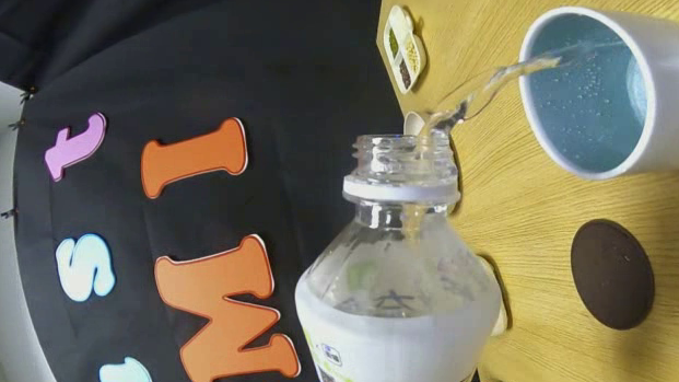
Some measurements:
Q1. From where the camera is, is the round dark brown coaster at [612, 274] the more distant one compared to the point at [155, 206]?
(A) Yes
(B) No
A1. (B) No

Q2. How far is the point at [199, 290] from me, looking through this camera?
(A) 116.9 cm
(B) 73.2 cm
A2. (B) 73.2 cm

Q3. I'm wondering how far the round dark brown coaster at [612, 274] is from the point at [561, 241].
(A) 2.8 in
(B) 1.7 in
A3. (A) 2.8 in

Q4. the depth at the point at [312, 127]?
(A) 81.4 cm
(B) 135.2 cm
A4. (A) 81.4 cm

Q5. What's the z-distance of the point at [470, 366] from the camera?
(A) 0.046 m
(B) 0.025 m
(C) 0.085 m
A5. (C) 0.085 m

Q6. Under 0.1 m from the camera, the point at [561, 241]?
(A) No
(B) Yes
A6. (A) No

